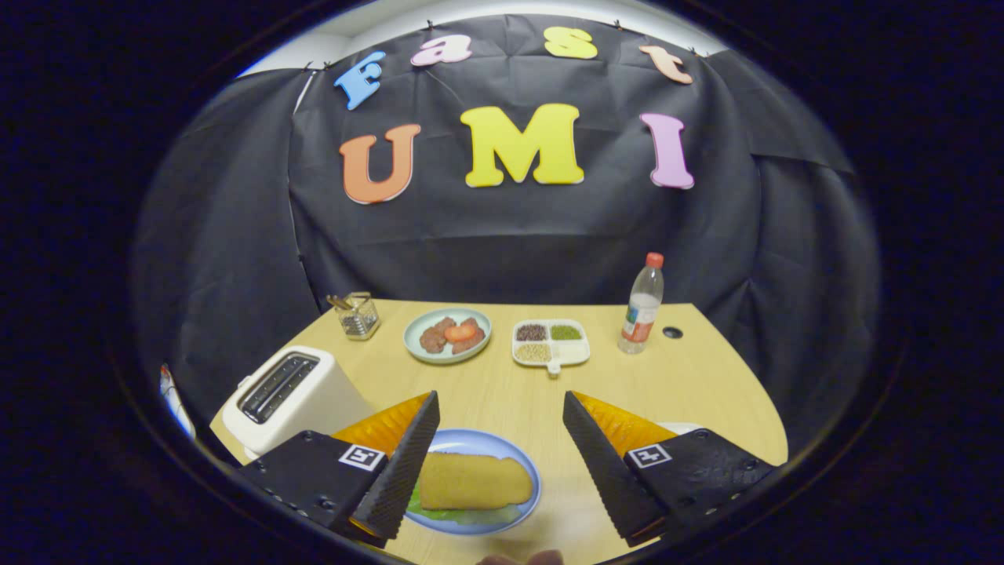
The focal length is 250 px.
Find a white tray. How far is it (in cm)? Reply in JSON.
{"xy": [569, 350], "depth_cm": 47.6}
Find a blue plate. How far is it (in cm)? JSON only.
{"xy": [458, 440], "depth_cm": 27.2}
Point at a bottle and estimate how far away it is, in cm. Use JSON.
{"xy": [646, 291], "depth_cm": 41.4}
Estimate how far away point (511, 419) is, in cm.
33.7
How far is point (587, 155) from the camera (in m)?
0.62
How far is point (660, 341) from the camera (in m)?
0.49
